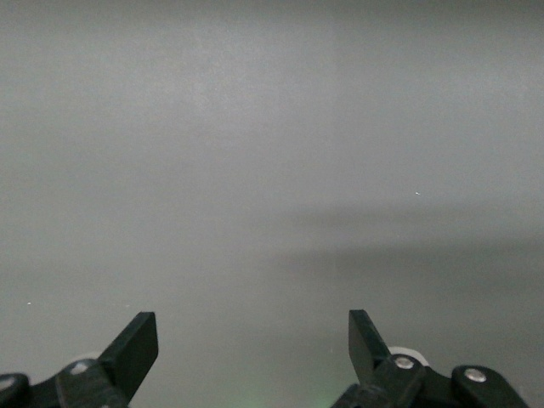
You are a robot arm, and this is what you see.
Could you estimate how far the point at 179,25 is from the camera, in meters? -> About 0.501 m
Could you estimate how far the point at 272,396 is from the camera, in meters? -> About 0.638 m
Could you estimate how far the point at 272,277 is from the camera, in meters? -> About 0.584 m
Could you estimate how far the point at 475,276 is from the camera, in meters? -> About 0.571 m
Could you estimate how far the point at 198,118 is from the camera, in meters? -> About 0.529 m
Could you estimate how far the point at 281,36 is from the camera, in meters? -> About 0.499 m
